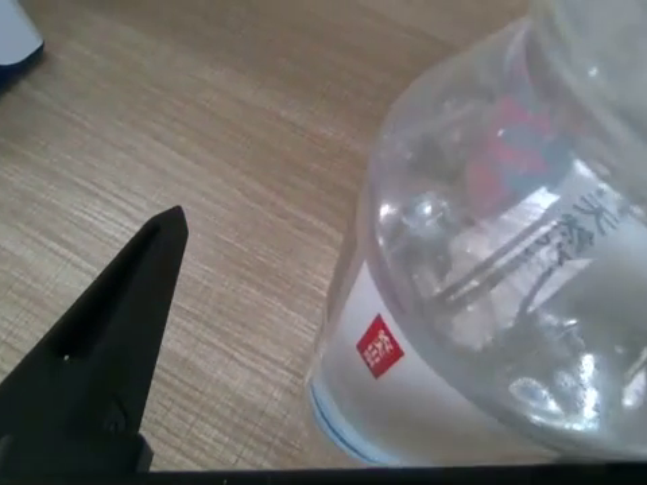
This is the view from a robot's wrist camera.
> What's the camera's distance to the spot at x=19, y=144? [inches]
about 8.6 in
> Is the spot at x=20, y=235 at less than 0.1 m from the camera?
no
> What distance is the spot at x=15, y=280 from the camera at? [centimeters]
about 19.4 cm
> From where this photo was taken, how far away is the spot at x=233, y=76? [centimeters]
about 25.1 cm
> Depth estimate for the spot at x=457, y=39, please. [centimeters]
about 27.9 cm
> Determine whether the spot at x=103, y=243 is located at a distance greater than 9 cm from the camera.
yes
